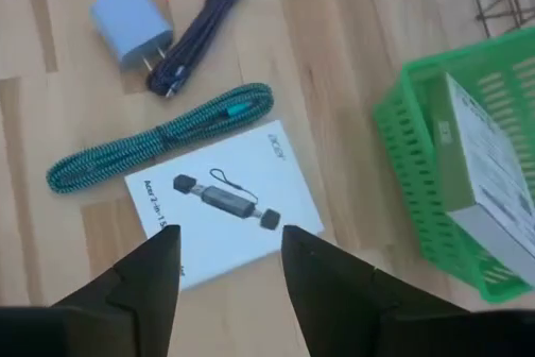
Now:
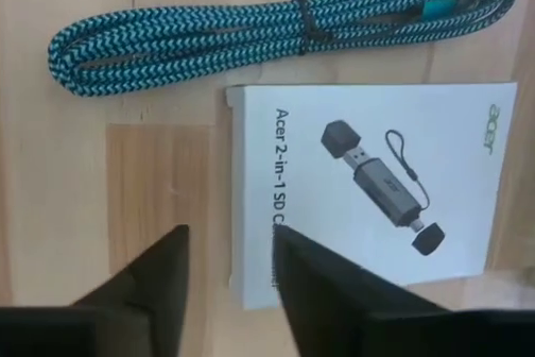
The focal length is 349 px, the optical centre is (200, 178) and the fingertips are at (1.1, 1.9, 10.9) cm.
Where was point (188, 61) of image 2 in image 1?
[111, 166]
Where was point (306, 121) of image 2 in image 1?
[162, 182]
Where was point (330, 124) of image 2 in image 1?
[175, 178]
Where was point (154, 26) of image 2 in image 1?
[91, 155]
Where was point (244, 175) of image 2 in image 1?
[139, 217]
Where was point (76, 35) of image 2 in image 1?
[57, 167]
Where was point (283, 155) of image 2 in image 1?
[156, 202]
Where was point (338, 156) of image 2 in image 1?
[187, 193]
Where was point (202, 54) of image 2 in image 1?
[117, 161]
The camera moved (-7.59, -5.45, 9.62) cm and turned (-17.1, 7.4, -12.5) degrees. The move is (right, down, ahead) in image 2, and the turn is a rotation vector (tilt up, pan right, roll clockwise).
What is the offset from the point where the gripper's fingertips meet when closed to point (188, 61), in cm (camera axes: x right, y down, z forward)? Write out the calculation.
In image 1: (111, 166)
Lens distortion: small
With the camera's turn undone = (111, 166) rotated by (17.1, -7.4, 12.5) degrees = (71, 28)
Disparity in x = 71 - 188 = -117 px
Pixels from centre = 71 - 200 = -129 px
Depth = (focal length · move right - pixels from centre · move ahead) / disparity = (349 · (-7.59) - (-129) · 9.62) / (-117) = (-2648.91 - (-1240.98)) / (-117) = -1407.93 / (-117) = 12.0 cm
Right of the camera = (x - centre x) · depth / focal length = (188 - 200) · 12.0 / 349 = -0.4 cm
Down from the camera = (y - centre y) · depth / focal length = (61 - 178) · 12.0 / 349 = -4.0 cm
Offset = (right, down, depth) - fingertips = (-0.4, -4.0, 12.0) - (1.1, 1.9, 10.9) = (-1.5, -5.9, 1.1) cm
Between the fingers? no
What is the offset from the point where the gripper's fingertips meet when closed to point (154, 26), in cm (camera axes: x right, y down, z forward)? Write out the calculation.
In image 1: (91, 155)
Lens distortion: small
With the camera's turn undone = (91, 155) rotated by (17.1, -7.4, 12.5) degrees = (49, 9)
Disparity in x = 49 - 154 = -105 px
Pixels from centre = 49 - 200 = -151 px
Depth = (focal length · move right - pixels from centre · move ahead) / disparity = (349 · (-7.59) - (-151) · 9.62) / (-105) = (-2648.91 - (-1452.62)) / (-105) = -1196.29 / (-105) = 11.4 cm
Right of the camera = (x - centre x) · depth / focal length = (154 - 200) · 11.4 / 349 = -1.5 cm
Down from the camera = (y - centre y) · depth / focal length = (26 - 178) · 11.4 / 349 = -5.0 cm
Offset = (right, down, depth) - fingertips = (-1.5, -5.0, 11.4) - (1.1, 1.9, 10.9) = (-2.6, -6.9, 0.5) cm
Between the fingers? no
